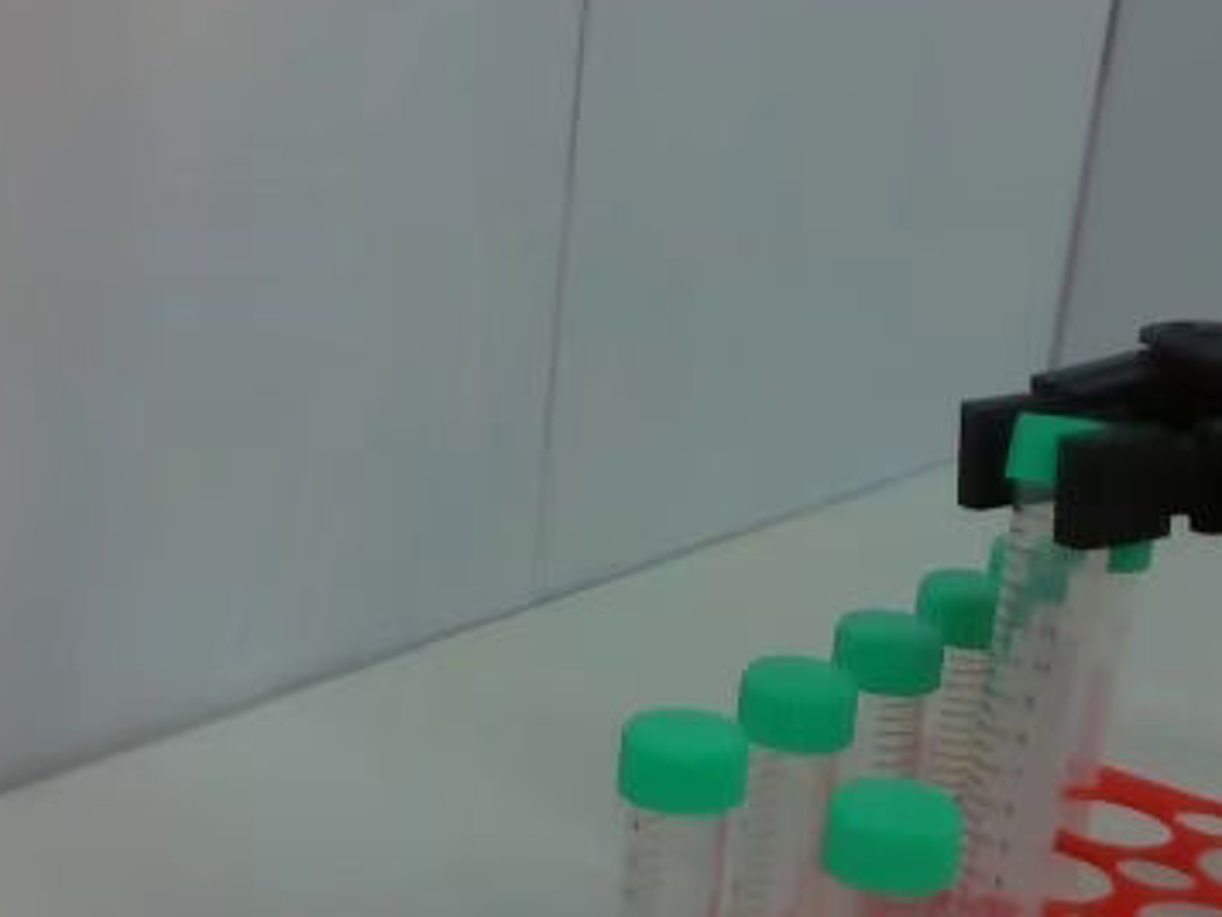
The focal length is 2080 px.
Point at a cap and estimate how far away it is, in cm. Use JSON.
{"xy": [894, 829], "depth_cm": 30.5}
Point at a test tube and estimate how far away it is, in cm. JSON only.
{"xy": [677, 777], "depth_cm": 32.5}
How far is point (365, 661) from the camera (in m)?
0.66
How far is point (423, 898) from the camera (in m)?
0.52
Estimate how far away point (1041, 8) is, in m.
0.88
